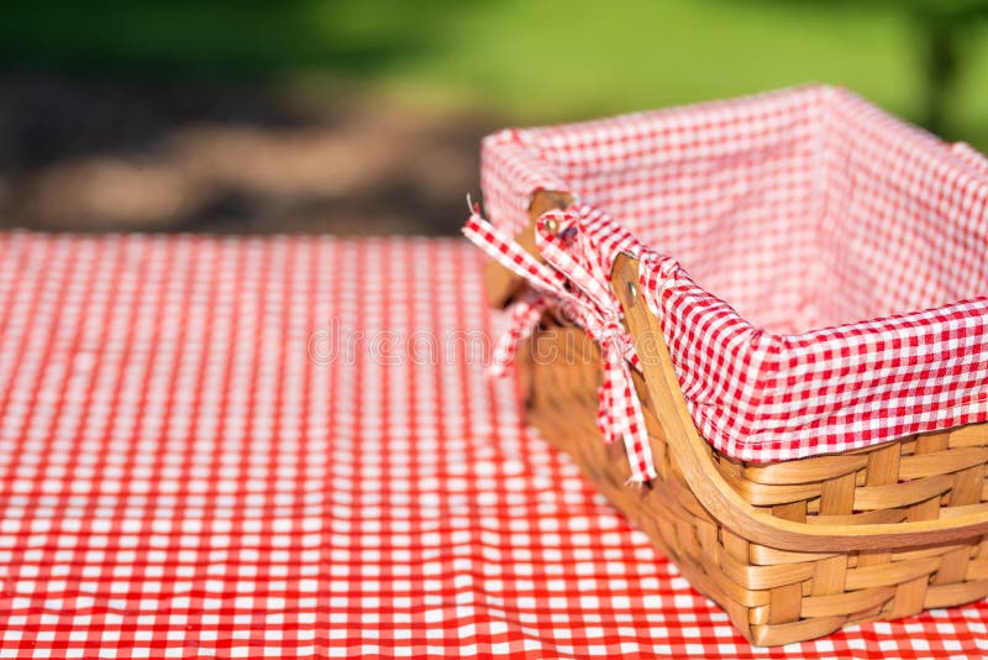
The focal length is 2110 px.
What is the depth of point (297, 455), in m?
1.01
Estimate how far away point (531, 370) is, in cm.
103.0
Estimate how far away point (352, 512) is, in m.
0.97
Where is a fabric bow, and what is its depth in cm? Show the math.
Pixel: (579, 305)
Edges: (476, 207), (653, 476)
Apparent span = √((653 − 476)² + (476 − 207)²) = 322 px
Physical span ≈ 14.0 cm
Depth = focal length × physical span / apparent span = 2110 × 14.0 / 322 = 91.7 cm
